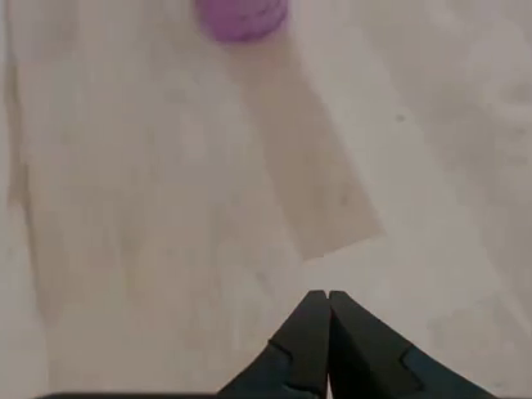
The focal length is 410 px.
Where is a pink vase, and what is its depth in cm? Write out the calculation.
Pixel: (238, 19)
Edge pixels: (202, 20), (283, 20)
Size in the image = 283 - 202 = 81 px
Physical size ≈ 5.6 cm
Depth = focal length × physical size / size in the image = 410 × 5.6 / 81 = 28.3 cm
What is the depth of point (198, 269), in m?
0.222
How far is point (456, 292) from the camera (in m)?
0.212
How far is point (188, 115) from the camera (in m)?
0.260
